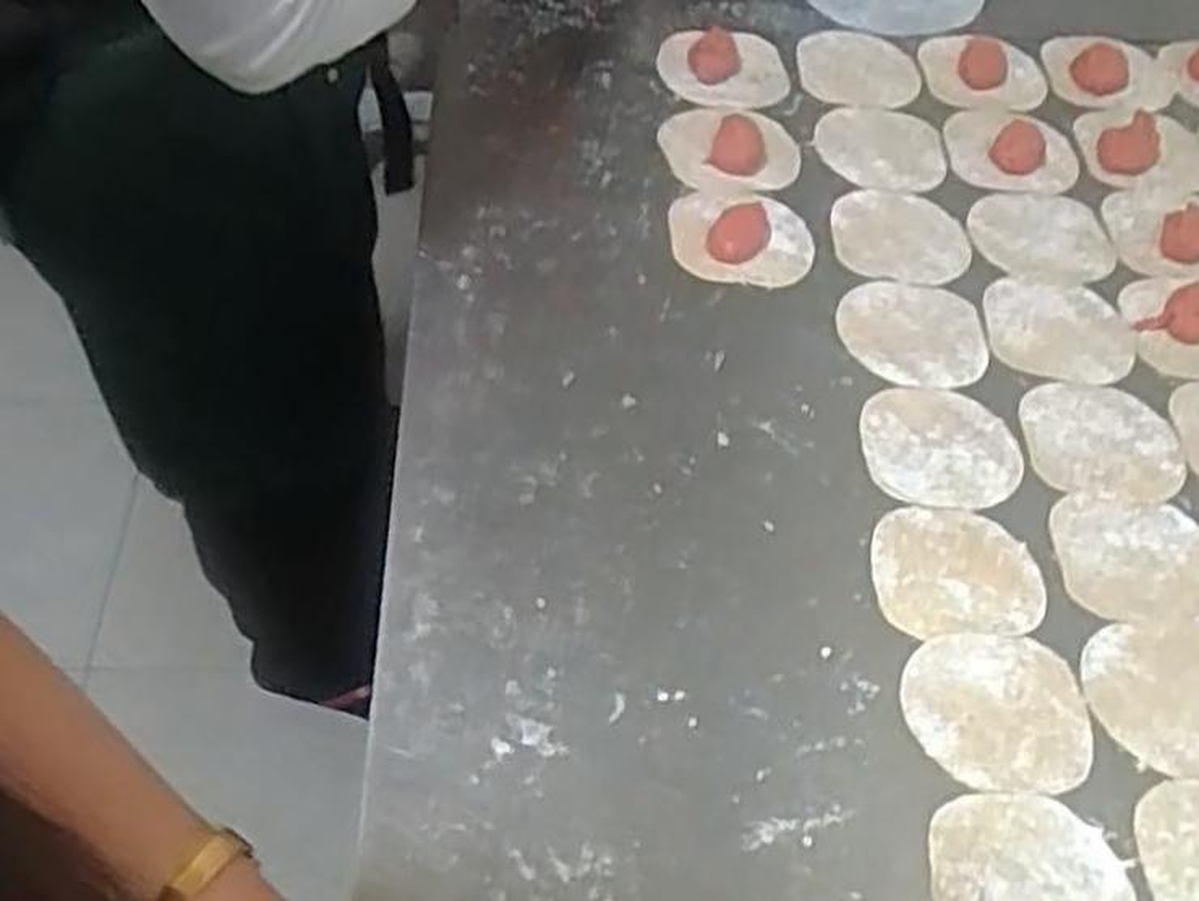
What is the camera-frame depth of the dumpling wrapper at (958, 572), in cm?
58.6
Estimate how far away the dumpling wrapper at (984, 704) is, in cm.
54.1
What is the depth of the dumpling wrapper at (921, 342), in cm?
68.2
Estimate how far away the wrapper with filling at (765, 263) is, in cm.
71.6
